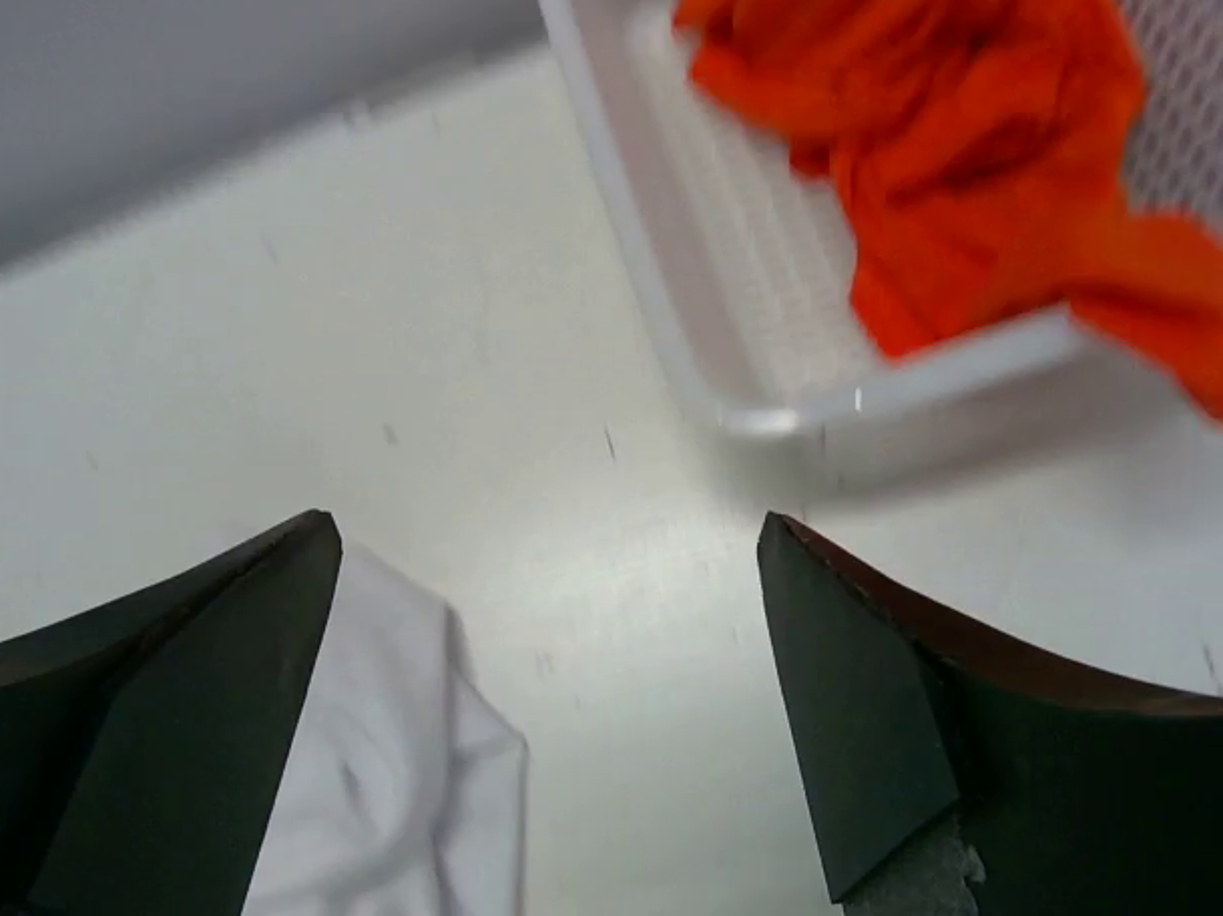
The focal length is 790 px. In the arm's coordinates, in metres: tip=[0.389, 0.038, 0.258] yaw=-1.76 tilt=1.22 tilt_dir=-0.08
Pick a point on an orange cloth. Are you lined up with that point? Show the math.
Orange cloth: at (962, 87)
Spot straight below the gripper: (704, 637)
Gap right in the image ≈ 0.138 m
Gap up in the image ≈ 0.247 m
Image right, in the arm's axes = (cos(yaw), sin(yaw)) = (cos(-1.76), sin(-1.76)) = (-0.188, -0.982)
Image up, in the arm's axes = (-sin(yaw), cos(yaw)) = (0.982, -0.188)
Move = gap right × image right + gap up × image up = 0.138 × (-0.188, -0.982) + 0.247 × (0.982, -0.188) = (0.217, -0.182) m
New position = tip + move = (0.389, 0.038) + (0.217, -0.182) = (0.606, -0.144) m
Distance to move = √(0.217² + (-0.182)²) = 0.283 m
Lined up (within 0.02 m)? 0.283 ≥ 0.02, so no
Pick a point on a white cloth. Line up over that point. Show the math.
White cloth: at (400, 796)
Spot straight below the gripper: (704, 637)
Gap right in the image ≈ -0.132 m
Gap up in the image ≈ -0.071 m
Image right, in the arm's axes = (cos(yaw), sin(yaw)) = (cos(-1.76), sin(-1.76)) = (-0.188, -0.982)
Image up, in the arm's axes = (-sin(yaw), cos(yaw)) = (0.982, -0.188)
Move = gap right × image right + gap up × image up = -0.132 × (-0.188, -0.982) + (-0.071) × (0.982, -0.188) = (-0.045, 0.143) m
New position = tip + move = (0.389, 0.038) + (-0.045, 0.143) = (0.344, 0.181) m
Distance to move = √((-0.045)² + 0.143²) = 0.150 m
Already lined up (within 0.02 m)? 0.150 ≥ 0.02, so no
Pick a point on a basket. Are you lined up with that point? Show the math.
Basket: at (738, 248)
Spot straight below the gripper: (704, 637)
Gap right in the image ≈ 0.027 m
Gap up in the image ≈ 0.201 m
Image right, in the arm's axes = (cos(yaw), sin(yaw)) = (cos(-1.76), sin(-1.76)) = (-0.188, -0.982)
Image up, in the arm's axes = (-sin(yaw), cos(yaw)) = (0.982, -0.188)
Move = gap right × image right + gap up × image up = 0.027 × (-0.188, -0.982) + 0.201 × (0.982, -0.188) = (0.192, -0.064) m
New position = tip + move = (0.389, 0.038) + (0.192, -0.064) = (0.581, -0.026) m
Distance to move = √(0.192² + (-0.064)²) = 0.202 m
Lined up (within 0.02 m)? 0.202 ≥ 0.02, so no
